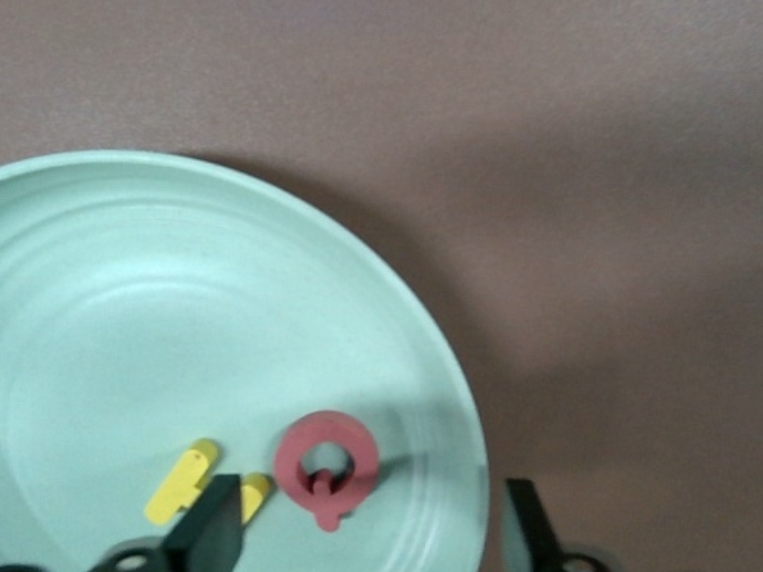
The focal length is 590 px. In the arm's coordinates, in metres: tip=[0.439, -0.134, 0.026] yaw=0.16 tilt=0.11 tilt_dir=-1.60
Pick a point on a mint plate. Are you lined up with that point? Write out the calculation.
Mint plate: at (130, 305)
Where the gripper would land: (379, 475)
Error right in the image ≈ -0.077 m
Error up in the image ≈ 0.056 m
Image right, in the arm's axes = (cos(yaw), sin(yaw)) = (cos(0.16), sin(0.16)) = (0.987, 0.159)
Image up, in the arm's axes = (-sin(yaw), cos(yaw)) = (-0.159, 0.987)
Move = error right · image right + error up · image up = -0.077 · (0.987, 0.159) + 0.056 · (-0.159, 0.987) = (-0.085, 0.043) m
Target = tip + move = (0.439, -0.134) + (-0.085, 0.043) = (0.354, -0.091) m
Length of the move = √((-0.085)² + 0.043²) = 0.095 m
Lined up (within 0.02 m)? 0.095 ≥ 0.02, so no
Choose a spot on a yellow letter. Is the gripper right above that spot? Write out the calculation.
Yellow letter: at (188, 481)
Where the gripper would land: (379, 475)
Error right in the image ≈ -0.061 m
Error up in the image ≈ -0.001 m
Image right, in the arm's axes = (cos(yaw), sin(yaw)) = (cos(0.16), sin(0.16)) = (0.987, 0.159)
Image up, in the arm's axes = (-sin(yaw), cos(yaw)) = (-0.159, 0.987)
Move = error right · image right + error up · image up = -0.061 · (0.987, 0.159) + (-0.001) · (-0.159, 0.987) = (-0.060, -0.011) m
Target = tip + move = (0.439, -0.134) + (-0.060, -0.011) = (0.379, -0.145) m
Length of the move = √((-0.060)² + (-0.011)²) = 0.061 m
Lined up (within 0.02 m)? 0.061 ≥ 0.02, so no
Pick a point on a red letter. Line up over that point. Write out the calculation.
Red letter: at (326, 465)
Where the gripper would land: (379, 475)
Error right in the image ≈ -0.018 m
Error up in the image ≈ 0.002 m
Image right, in the arm's axes = (cos(yaw), sin(yaw)) = (cos(0.16), sin(0.16)) = (0.987, 0.159)
Image up, in the arm's axes = (-sin(yaw), cos(yaw)) = (-0.159, 0.987)
Move = error right · image right + error up · image up = -0.018 · (0.987, 0.159) + 0.002 · (-0.159, 0.987) = (-0.018, -0.001) m
Target = tip + move = (0.439, -0.134) + (-0.018, -0.001) = (0.421, -0.135) m
Length of the move = √((-0.018)² + (-0.001)²) = 0.018 m
Lined up before the move (within 0.02 m)? 0.018 < 0.02, so yes
